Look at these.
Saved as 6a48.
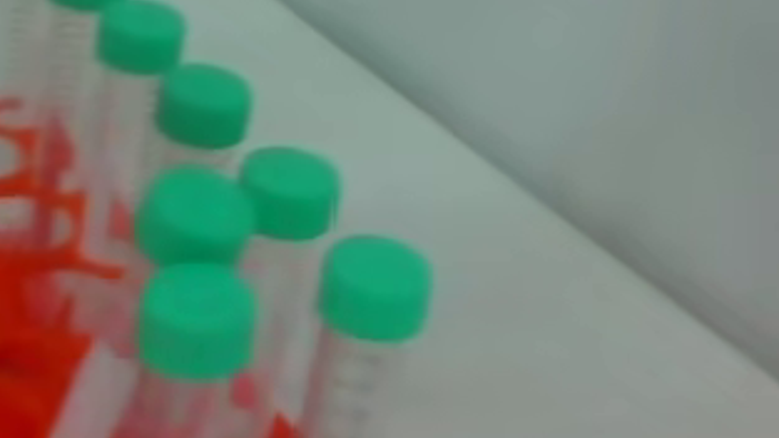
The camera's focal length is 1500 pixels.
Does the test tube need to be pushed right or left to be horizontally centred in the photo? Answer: right
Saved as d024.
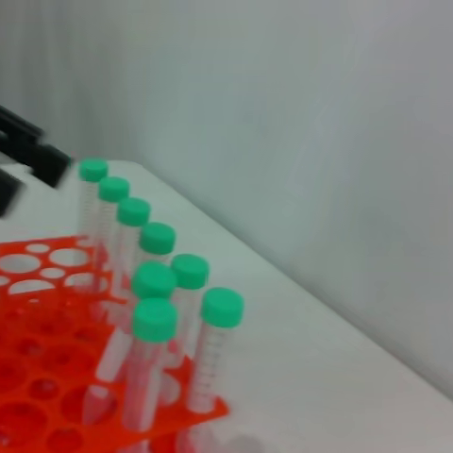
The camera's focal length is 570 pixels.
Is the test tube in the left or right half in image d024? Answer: left
